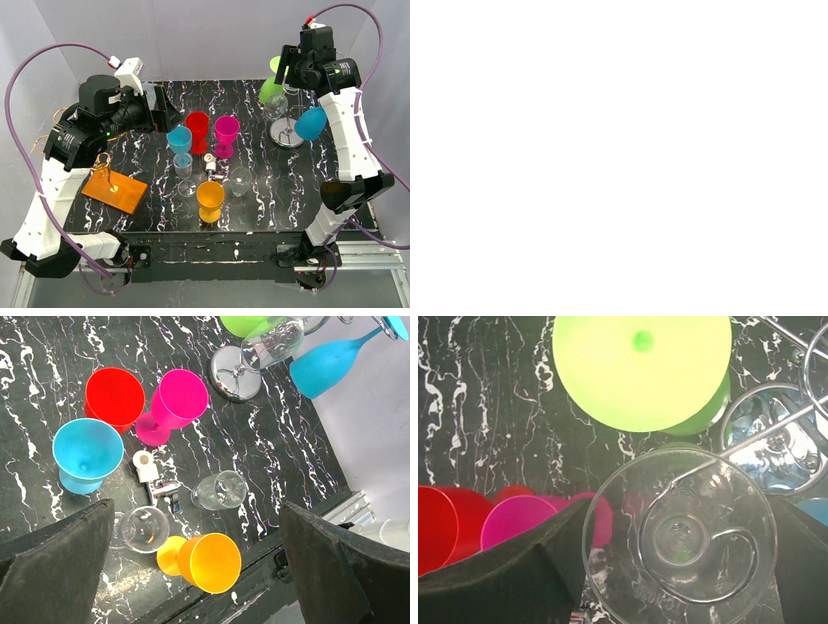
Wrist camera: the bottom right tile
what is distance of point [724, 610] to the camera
roughly 12.5 cm
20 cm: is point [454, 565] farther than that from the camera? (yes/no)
no
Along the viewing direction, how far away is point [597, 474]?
roughly 52.0 cm
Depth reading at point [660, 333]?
roughly 15.6 cm
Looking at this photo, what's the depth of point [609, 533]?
roughly 13.6 cm
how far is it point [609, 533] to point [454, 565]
roughly 5.8 cm
